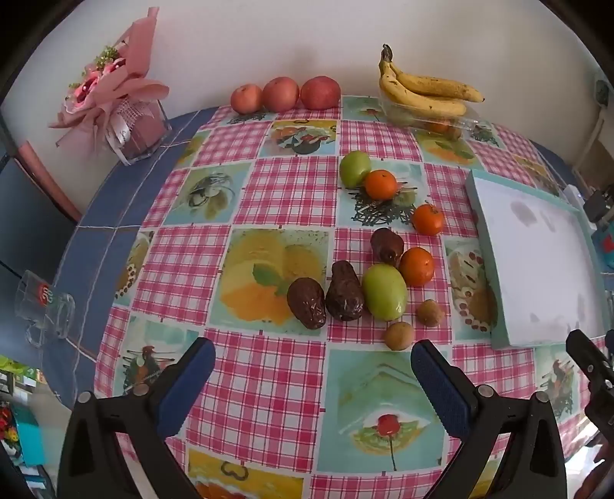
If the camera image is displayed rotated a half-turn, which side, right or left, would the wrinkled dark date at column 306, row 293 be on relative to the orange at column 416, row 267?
Right
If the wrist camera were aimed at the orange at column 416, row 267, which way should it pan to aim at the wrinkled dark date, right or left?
Left
